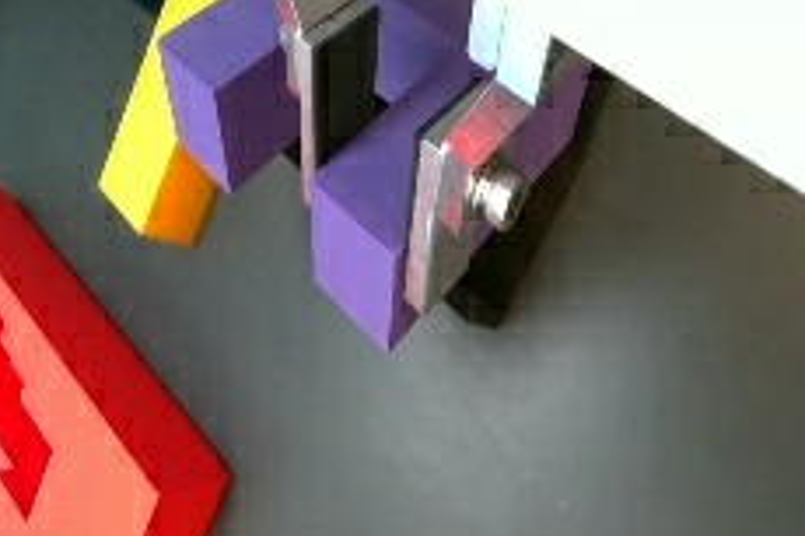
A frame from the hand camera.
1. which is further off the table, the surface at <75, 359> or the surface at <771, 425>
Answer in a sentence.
It's the surface at <75, 359>.
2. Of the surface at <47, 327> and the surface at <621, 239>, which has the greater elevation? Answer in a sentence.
The surface at <47, 327> is higher.
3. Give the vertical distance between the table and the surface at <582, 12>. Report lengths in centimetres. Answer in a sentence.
It's 15.8 centimeters up.
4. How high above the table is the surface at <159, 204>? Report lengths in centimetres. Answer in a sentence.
It's 3.3 centimeters up.
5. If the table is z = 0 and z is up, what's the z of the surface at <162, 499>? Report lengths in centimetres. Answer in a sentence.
Its height is 5.0 centimeters.
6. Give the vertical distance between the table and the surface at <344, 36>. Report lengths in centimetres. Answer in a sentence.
Its height is 10.5 centimeters.
